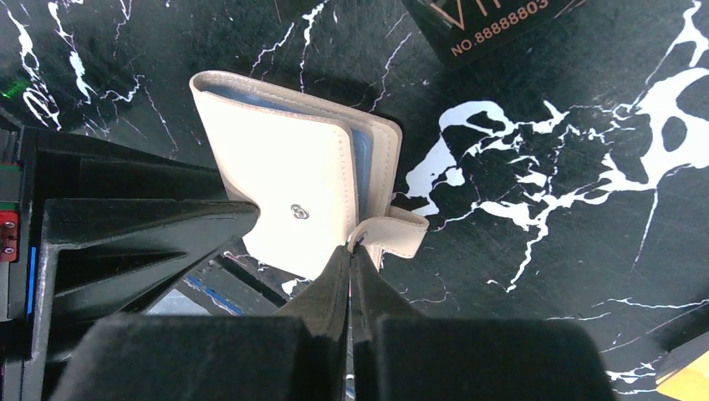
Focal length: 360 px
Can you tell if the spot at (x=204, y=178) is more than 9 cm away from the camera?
yes
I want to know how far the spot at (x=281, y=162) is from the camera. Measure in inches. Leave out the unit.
5.6
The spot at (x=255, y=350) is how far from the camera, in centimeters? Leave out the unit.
3.1
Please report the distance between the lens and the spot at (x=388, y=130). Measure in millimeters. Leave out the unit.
122
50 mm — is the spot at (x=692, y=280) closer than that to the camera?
no
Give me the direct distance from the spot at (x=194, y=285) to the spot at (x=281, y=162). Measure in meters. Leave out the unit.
0.251
